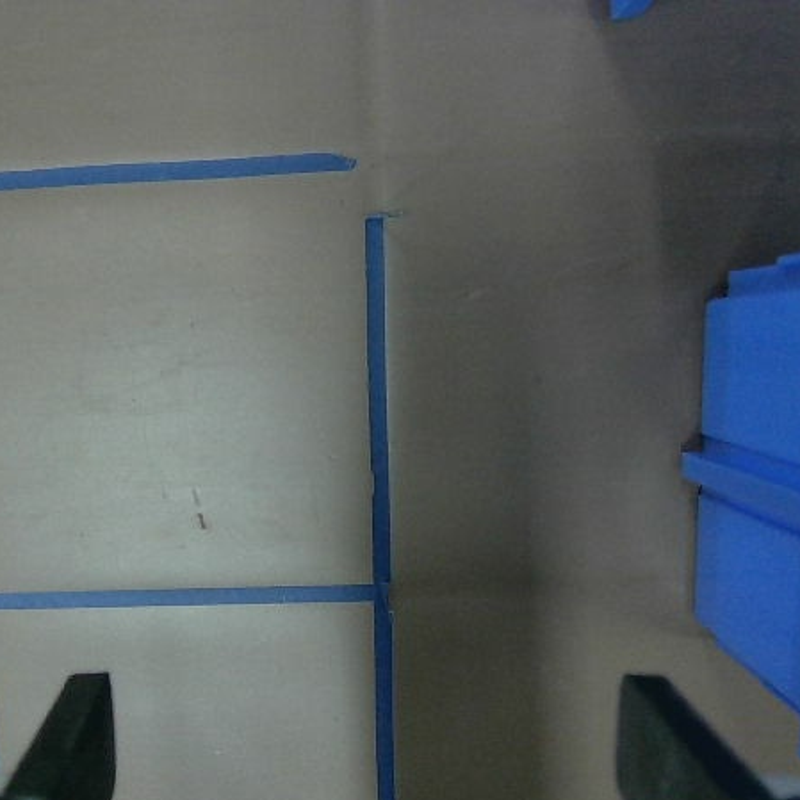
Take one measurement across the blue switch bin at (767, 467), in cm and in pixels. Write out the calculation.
Physical span ≈ 19.5 cm
Edges: (763, 268), (763, 681)
Span in pixels = 681 - 268 = 413 px
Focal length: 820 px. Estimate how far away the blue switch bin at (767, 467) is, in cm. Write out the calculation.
Depth = focal length × physical span / span in pixels = 820 × 19.5 / 413 = 38.7 cm
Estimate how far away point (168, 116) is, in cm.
44.3
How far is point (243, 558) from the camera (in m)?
0.47
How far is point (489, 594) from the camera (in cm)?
46.4
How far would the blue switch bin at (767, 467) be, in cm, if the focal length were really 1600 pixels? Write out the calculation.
Depth = focal length × physical span / span in pixels = 1600 × 19.5 / 413 = 75.5 cm
